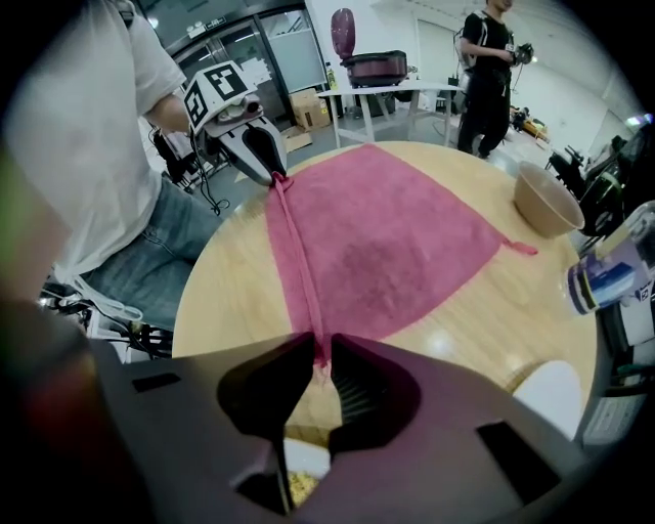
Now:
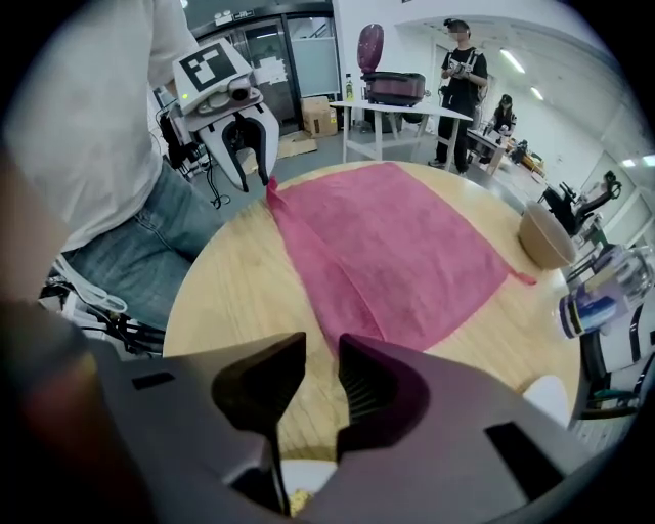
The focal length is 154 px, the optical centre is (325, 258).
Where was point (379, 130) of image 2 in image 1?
[367, 114]
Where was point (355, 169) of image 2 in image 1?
[333, 157]
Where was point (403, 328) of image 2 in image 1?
[371, 310]
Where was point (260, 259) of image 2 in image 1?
[245, 256]
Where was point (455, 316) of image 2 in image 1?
[432, 296]
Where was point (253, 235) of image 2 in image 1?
[240, 236]
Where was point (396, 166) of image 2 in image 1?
[375, 147]
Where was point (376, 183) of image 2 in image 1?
[352, 168]
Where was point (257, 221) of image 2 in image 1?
[243, 223]
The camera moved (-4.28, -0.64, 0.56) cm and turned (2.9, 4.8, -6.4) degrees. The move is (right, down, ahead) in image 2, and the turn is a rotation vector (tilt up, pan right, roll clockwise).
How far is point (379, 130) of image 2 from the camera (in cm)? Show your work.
In image 1: (367, 114)
Lens distortion: too large to triangulate
Depth by eye ≈ 66.0 cm
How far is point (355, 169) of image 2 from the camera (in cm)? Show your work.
In image 1: (333, 157)
Lens distortion: too large to triangulate
Depth by eye ≈ 26.0 cm
